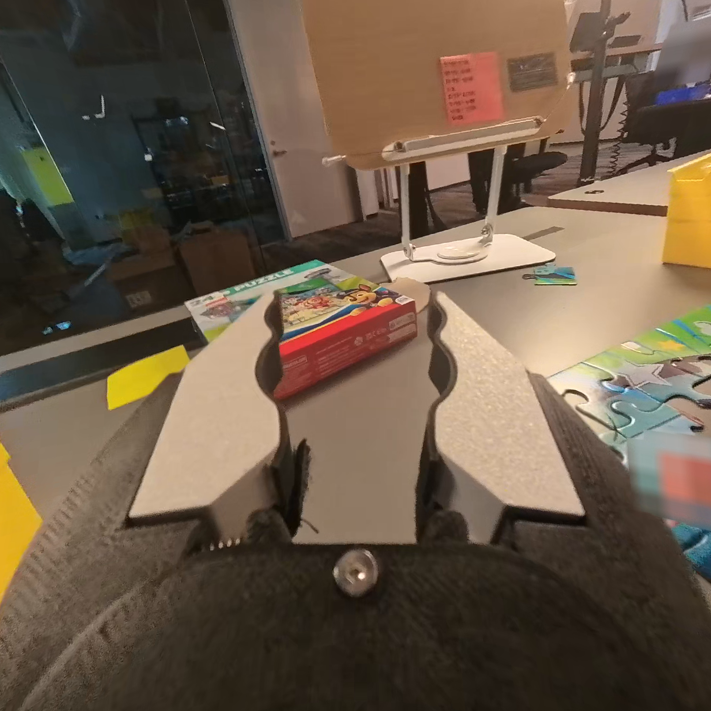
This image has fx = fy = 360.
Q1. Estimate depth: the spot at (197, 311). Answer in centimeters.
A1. The spot at (197, 311) has a depth from the camera of 39.2 cm.

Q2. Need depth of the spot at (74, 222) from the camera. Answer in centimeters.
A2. In this image, the depth of the spot at (74, 222) is roughly 387.0 cm.

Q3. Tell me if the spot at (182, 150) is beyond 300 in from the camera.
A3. No

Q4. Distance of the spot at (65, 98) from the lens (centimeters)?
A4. The spot at (65, 98) is at a depth of 344.7 cm.

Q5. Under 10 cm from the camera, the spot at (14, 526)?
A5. No

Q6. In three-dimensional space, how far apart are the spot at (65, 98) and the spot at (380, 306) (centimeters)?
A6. Taking depth into account, the spot at (65, 98) and the spot at (380, 306) are 500.0 cm apart.

